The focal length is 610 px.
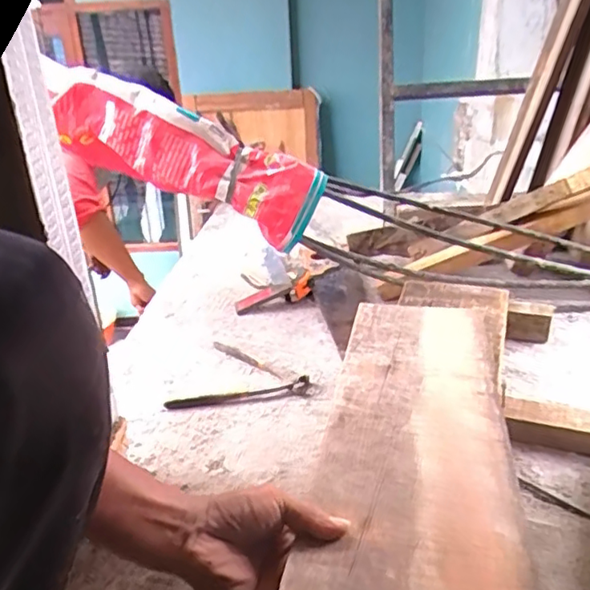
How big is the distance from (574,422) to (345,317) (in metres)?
0.45

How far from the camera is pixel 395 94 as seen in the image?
1.71 meters

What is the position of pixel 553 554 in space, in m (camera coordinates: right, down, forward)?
(0.277, 0.278, 0.653)

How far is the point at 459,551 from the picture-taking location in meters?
0.47

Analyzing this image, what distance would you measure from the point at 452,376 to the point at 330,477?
242 millimetres

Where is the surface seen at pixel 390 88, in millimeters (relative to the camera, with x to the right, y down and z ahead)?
(271, -583, 1725)

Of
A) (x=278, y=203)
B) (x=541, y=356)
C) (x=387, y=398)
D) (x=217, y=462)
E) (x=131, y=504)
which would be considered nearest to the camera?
(x=131, y=504)

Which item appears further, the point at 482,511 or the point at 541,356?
the point at 541,356

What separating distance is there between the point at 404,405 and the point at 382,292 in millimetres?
535

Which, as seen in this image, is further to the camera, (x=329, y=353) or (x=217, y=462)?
(x=329, y=353)

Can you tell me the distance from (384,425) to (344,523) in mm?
166

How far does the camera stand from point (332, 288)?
1.28 m

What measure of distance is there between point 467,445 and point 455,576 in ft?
0.56

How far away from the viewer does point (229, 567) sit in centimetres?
46.3

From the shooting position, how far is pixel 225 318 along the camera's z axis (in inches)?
46.61

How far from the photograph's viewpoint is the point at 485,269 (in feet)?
4.03

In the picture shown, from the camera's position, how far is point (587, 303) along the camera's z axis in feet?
3.71

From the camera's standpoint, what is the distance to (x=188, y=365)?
3.466 ft

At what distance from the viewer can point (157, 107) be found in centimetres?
112.9

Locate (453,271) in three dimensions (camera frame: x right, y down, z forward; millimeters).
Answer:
(301, -45, 1162)

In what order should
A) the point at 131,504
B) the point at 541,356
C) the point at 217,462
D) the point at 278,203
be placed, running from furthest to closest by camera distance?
the point at 278,203, the point at 541,356, the point at 217,462, the point at 131,504

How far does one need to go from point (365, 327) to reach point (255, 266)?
1.910ft

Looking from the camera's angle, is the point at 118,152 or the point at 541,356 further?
the point at 118,152
